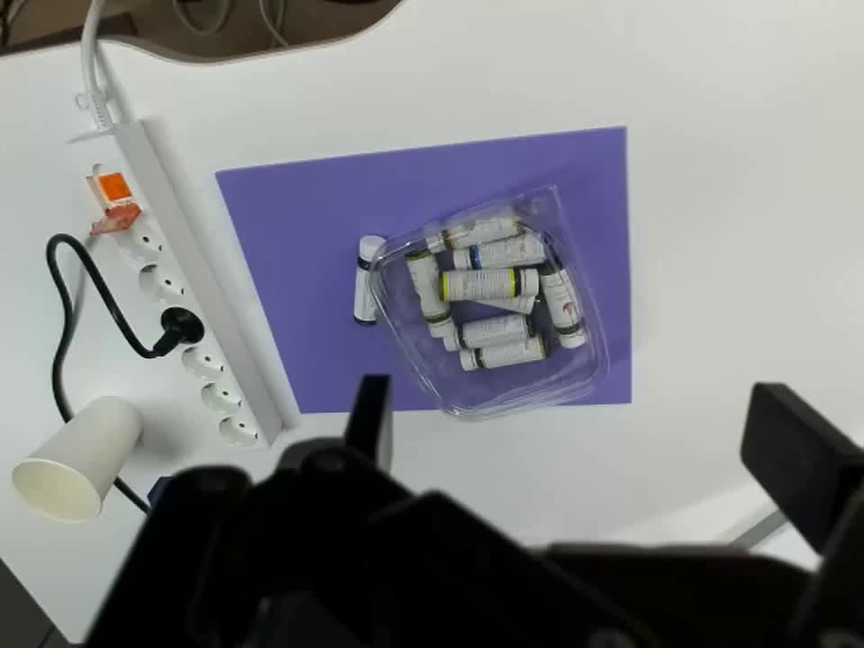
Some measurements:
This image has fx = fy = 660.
With the gripper opened to 4.7 cm, will the paper cup fit between the fingers? Answer yes or no.
No

Give me the range from the camera to the black plug. A rough figure will do. Tell me briefly.
59 cm.

What's nearer the camera in this picture, the purple mat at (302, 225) or the paper cup? Tell me briefly.
Closer: the purple mat

